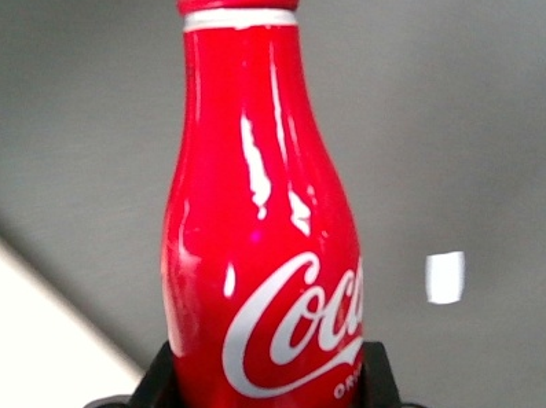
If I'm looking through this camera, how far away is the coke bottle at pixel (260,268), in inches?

4.3 in

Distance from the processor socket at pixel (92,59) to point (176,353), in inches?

processor socket not visible

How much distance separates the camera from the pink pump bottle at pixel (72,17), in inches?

pink pump bottle not found

